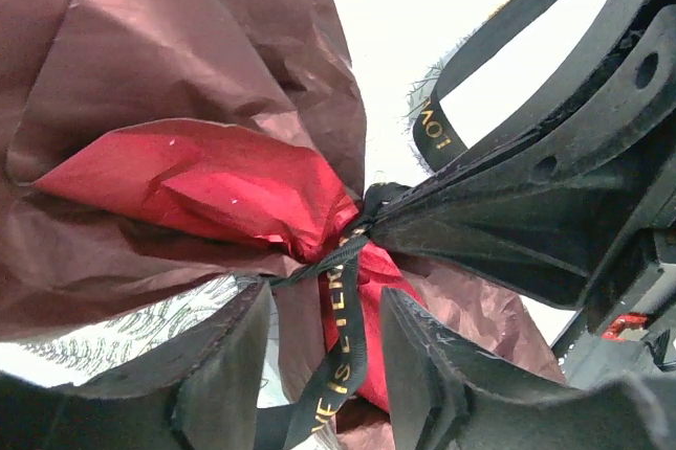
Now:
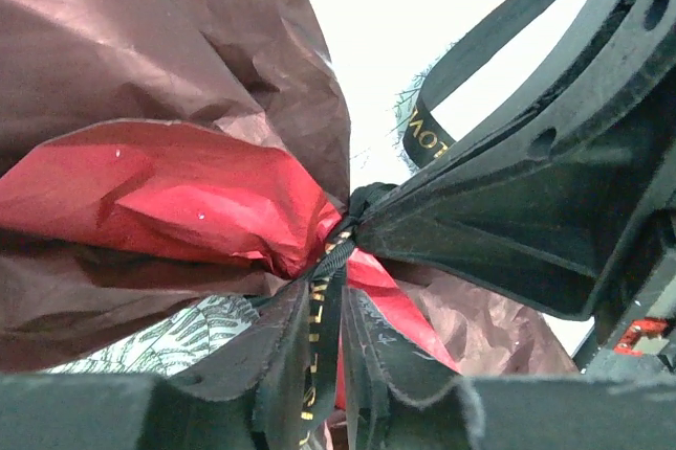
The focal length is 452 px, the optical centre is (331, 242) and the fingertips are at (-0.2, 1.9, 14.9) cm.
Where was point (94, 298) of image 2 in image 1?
[134, 265]
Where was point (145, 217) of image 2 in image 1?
[184, 198]
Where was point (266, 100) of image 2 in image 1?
[295, 98]
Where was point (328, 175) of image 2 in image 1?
[347, 170]
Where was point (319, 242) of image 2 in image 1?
[335, 232]
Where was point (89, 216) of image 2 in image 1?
[138, 193]
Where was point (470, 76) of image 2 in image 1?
[476, 69]
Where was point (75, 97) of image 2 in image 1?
[136, 90]
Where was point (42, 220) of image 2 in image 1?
[98, 194]
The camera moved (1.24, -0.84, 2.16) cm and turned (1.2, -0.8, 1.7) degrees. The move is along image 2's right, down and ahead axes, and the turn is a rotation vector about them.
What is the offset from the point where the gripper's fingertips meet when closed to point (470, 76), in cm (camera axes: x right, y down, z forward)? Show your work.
Match in image 1: (476, 69)
Lens distortion: small
Without the rotation = (476, 69) rotated by (-1.2, 0.8, -1.7) degrees = (477, 75)
Shift in x = 477 - 470 = 7 px, too small to triangulate
Estimated depth ≈ 29.2 cm
Right of the camera = (x - centre x) × depth / focal length = (470 - 331) × 29.2 / 452 = 9.0 cm
Down from the camera = (y - centre y) × depth / focal length = (76 - 242) × 29.2 / 452 = -10.7 cm
Offset = (right, down, depth) - fingertips = (9.0, -10.7, 29.2) - (-0.2, 1.9, 14.9) = (9.2, -12.6, 14.3) cm
Between the fingers? no
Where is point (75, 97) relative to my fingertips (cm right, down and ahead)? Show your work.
Match in image 1: (136, 90)
Lens distortion: small
Without the rotation = (136, 90) rotated by (-1.2, 0.8, -1.7) degrees = (140, 107)
Shift in x = 140 - 75 = 65 px
Pixels from centre = 140 - 331 = -191 px
Depth = (focal length × move right - pixels from centre × move ahead) / shift = (452 × 1.24 - (-191) × 2.16) / 65 = (560.48 - (-412.56)) / 65 = 973.04 / 65 = 15.0 cm
Right of the camera = (x - centre x) × depth / focal length = (75 - 331) × 15.0 / 452 = -8.5 cm
Down from the camera = (y - centre y) × depth / focal length = (97 - 242) × 15.0 / 452 = -4.8 cm
Offset = (right, down, depth) - fingertips = (-8.5, -4.8, 15.0) - (-0.2, 1.9, 14.9) = (-8.3, -6.7, 0.1) cm
Between the fingers? no
